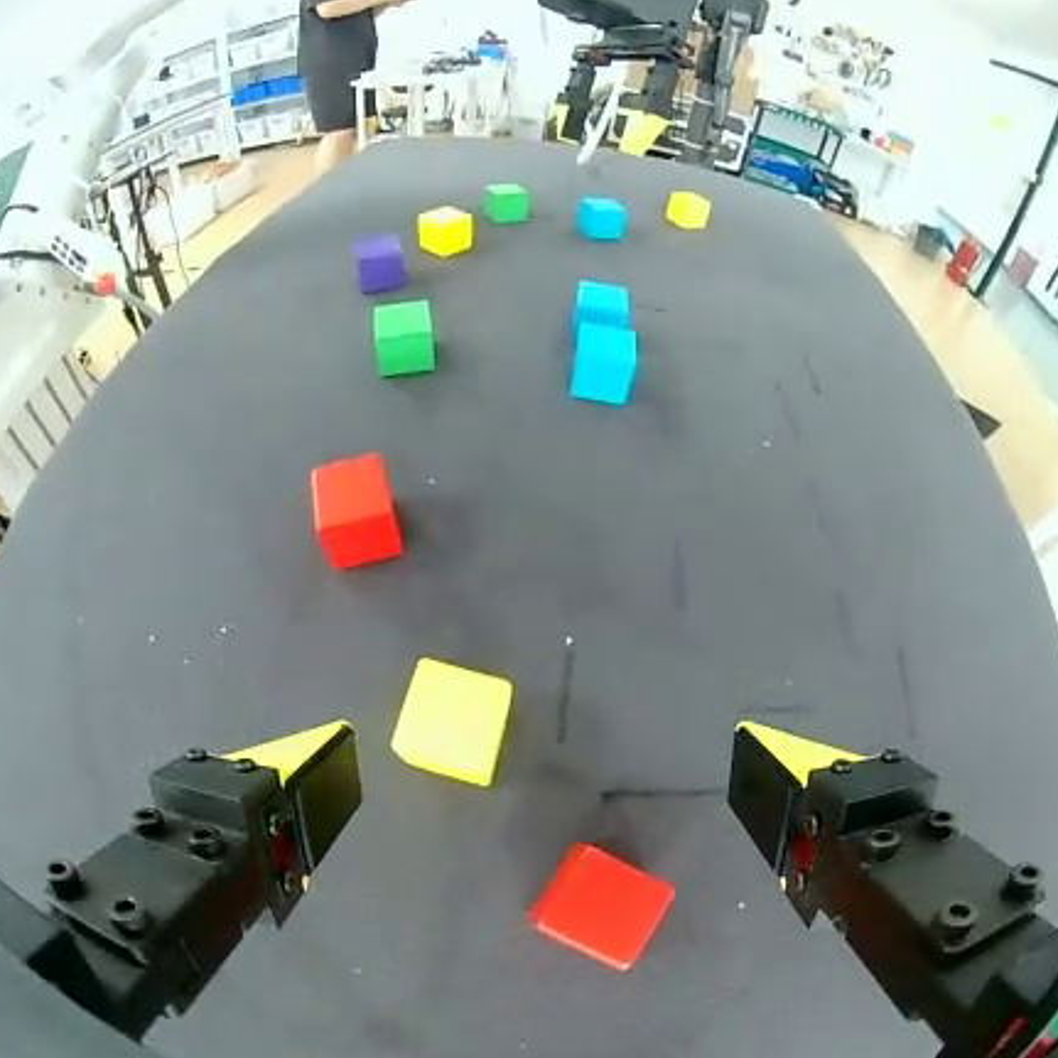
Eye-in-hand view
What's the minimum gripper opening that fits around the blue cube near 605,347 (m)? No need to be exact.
0.03m
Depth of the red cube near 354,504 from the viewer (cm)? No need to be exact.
18cm
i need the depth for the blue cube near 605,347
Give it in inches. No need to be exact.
10in
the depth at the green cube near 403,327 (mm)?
242mm
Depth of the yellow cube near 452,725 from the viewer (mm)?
143mm
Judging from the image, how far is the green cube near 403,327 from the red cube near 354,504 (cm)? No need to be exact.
12cm
